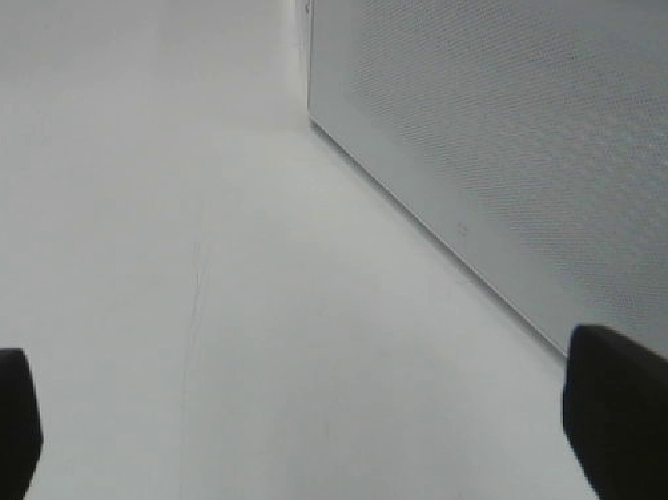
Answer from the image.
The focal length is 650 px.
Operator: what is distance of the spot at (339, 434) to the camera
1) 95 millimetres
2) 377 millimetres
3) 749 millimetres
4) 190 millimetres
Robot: 2
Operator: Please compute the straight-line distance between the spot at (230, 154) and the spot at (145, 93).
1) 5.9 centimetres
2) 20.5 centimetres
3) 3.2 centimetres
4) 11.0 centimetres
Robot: 4
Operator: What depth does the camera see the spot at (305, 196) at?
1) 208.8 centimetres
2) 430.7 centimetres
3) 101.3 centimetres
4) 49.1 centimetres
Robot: 4
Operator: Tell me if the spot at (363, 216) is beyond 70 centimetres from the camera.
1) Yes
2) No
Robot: 2
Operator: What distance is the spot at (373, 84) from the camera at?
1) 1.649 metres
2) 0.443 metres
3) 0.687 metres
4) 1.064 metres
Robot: 2
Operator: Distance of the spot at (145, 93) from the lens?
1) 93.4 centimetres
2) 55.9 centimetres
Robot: 2
